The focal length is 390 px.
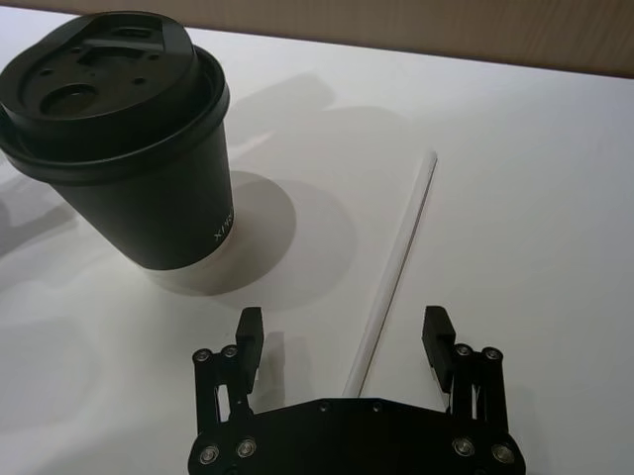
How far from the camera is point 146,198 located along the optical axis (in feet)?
0.489

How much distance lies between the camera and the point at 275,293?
0.207 metres

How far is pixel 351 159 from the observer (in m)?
0.270

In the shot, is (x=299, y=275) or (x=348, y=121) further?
(x=348, y=121)

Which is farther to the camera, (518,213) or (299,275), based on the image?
(518,213)

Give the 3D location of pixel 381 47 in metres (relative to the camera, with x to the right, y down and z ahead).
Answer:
(0.059, -0.178, 0.364)

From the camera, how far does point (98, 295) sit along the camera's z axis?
0.206 metres

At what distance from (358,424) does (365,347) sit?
0.080 m

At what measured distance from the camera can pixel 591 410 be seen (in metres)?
0.171

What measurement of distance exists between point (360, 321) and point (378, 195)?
0.088 meters

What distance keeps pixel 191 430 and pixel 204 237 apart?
0.088 meters

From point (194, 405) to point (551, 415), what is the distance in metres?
0.158

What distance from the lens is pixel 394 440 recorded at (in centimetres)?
10.4

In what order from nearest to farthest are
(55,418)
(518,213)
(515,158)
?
(55,418) → (518,213) → (515,158)

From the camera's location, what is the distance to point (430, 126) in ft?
0.960

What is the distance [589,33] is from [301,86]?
9.18 inches

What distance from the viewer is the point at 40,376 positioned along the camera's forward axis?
181mm

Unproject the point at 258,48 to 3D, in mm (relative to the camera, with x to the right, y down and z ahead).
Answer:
(-58, -179, 368)

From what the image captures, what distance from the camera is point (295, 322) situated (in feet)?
0.647

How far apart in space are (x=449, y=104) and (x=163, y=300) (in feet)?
0.834

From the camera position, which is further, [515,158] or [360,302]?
[515,158]

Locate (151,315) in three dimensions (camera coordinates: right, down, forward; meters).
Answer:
(-0.086, 0.040, 0.200)

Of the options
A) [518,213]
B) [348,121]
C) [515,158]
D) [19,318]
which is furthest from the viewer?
[348,121]
